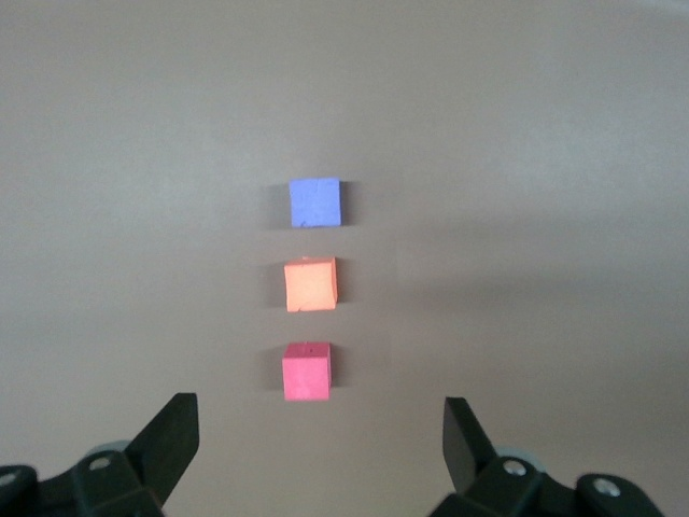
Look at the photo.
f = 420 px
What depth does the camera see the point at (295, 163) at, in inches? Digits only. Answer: 22.2
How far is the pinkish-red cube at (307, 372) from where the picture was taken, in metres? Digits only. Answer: 0.548
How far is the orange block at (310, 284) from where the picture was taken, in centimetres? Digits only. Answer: 53.0
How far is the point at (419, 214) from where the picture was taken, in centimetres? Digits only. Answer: 57.6
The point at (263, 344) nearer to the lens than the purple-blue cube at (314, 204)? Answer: no
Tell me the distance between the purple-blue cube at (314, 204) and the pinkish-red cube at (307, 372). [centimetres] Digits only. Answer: 21.9
